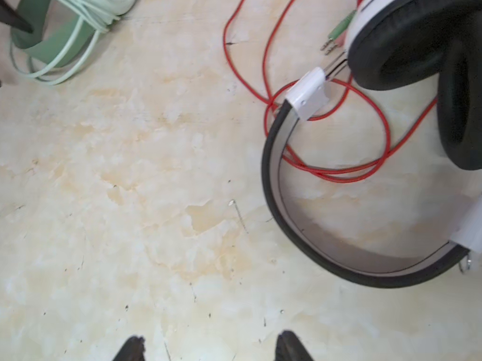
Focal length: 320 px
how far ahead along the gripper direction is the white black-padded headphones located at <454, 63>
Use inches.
Something like 6.9 in.
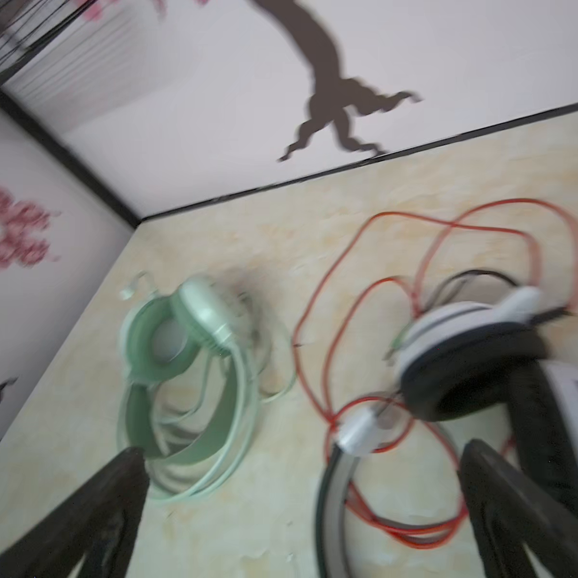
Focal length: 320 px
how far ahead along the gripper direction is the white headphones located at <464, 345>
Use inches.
Something like 3.8 in.
